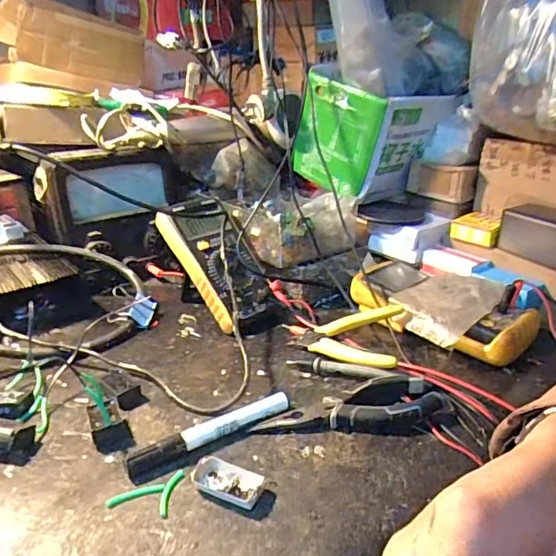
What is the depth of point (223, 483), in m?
0.343
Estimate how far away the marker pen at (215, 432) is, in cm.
39.4
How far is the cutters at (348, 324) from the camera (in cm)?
50.8
